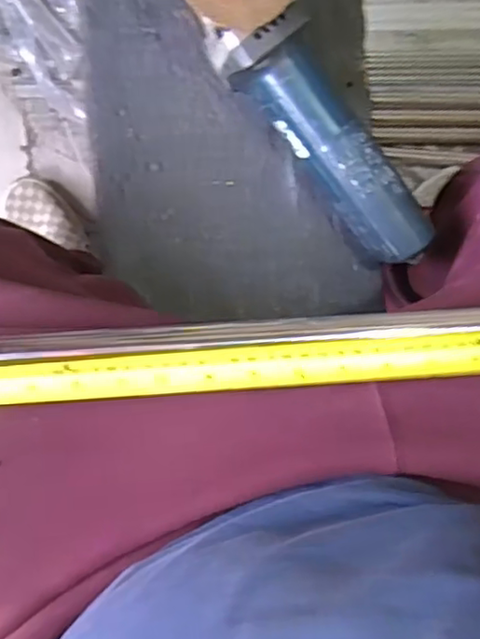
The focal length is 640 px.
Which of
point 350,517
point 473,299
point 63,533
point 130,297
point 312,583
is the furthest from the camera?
point 130,297

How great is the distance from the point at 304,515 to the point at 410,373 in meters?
0.104

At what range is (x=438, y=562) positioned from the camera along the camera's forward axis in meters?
0.288

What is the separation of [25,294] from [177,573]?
21.5cm

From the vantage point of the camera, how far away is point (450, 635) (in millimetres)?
250

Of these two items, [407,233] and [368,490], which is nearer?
[368,490]

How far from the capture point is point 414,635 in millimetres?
253

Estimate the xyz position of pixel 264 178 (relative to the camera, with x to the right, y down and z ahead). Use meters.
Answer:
(0.021, -0.123, 0.568)

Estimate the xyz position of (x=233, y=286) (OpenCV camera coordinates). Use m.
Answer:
(-0.006, -0.028, 0.562)

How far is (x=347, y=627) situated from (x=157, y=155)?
1.363 feet

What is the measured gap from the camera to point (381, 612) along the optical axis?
0.867 ft

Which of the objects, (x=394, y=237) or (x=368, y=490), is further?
(x=394, y=237)

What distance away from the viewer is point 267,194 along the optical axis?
568 mm

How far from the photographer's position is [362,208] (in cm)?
52.6

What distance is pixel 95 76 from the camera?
1.768 feet

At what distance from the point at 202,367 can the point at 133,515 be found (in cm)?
9.5

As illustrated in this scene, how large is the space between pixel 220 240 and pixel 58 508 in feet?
0.922

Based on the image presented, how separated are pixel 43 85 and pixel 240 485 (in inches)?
29.16

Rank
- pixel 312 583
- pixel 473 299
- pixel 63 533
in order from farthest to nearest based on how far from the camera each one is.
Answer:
pixel 473 299 > pixel 63 533 > pixel 312 583

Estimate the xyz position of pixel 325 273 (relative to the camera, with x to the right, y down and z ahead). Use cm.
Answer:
(7.6, -4.0, 57.7)

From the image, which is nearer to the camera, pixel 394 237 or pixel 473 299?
pixel 473 299

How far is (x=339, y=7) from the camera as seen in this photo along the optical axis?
578 millimetres

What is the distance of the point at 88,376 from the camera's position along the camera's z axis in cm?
35.7
